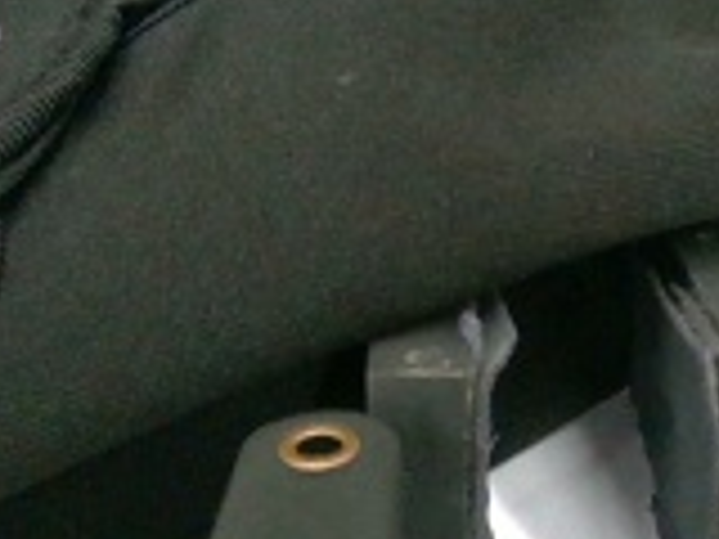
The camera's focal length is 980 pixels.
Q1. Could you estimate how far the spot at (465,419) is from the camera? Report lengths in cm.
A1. 7.4

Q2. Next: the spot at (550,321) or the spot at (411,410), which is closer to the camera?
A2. spot at (411,410)

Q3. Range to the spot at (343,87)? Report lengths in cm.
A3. 9.0

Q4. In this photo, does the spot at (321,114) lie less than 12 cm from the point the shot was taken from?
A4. yep

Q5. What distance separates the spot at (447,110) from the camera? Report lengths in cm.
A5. 9.0

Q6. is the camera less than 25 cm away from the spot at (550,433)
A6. yep

